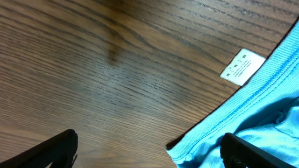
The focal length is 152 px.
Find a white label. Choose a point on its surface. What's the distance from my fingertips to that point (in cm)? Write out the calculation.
Where the fingertips would meet: at (148, 138), depth ~ 9.5 cm
White label: at (242, 66), depth ~ 11.7 cm
Ahead = object depth - fingertip depth = 11.7 - 9.5 = 2.2 cm
Right of the fingertips ~ 7.3 cm
Down from the fingertips ~ -4.7 cm
Straight-line distance = sqrt(ahead**2 + right**2 + down**2) = sqrt(2.2**2 + 7.3**2 + (-4.7)**2) = 9.0 cm
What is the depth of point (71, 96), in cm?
14.2
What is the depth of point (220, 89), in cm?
13.1
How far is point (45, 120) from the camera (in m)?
0.163
